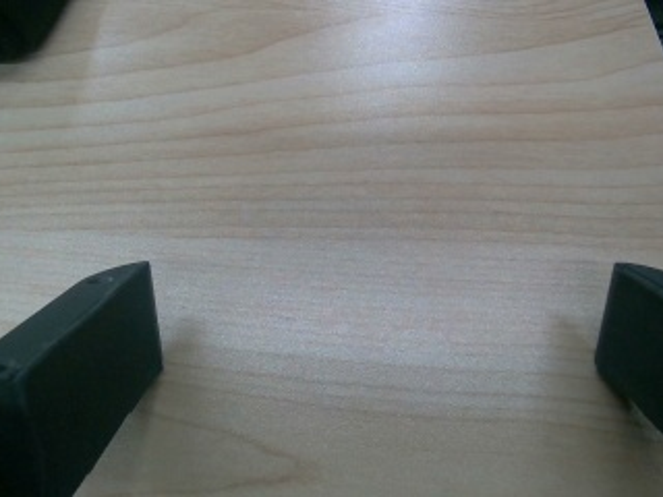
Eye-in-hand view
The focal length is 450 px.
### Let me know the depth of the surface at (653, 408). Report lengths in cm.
7.2 centimeters

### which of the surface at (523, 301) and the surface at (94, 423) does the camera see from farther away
the surface at (523, 301)

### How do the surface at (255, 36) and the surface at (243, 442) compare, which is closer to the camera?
the surface at (243, 442)

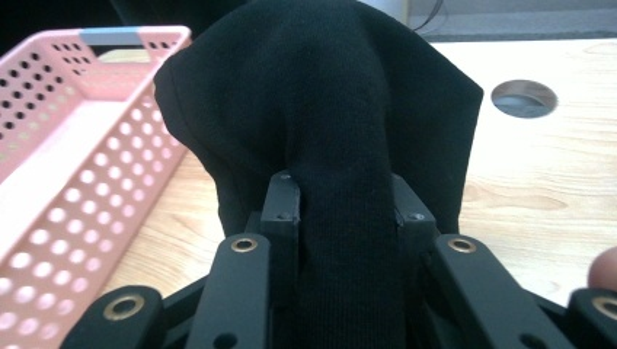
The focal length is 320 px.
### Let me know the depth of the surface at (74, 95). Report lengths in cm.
38.5 centimeters

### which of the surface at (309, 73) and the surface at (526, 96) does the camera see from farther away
the surface at (526, 96)

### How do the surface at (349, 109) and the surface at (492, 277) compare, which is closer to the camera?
the surface at (492, 277)

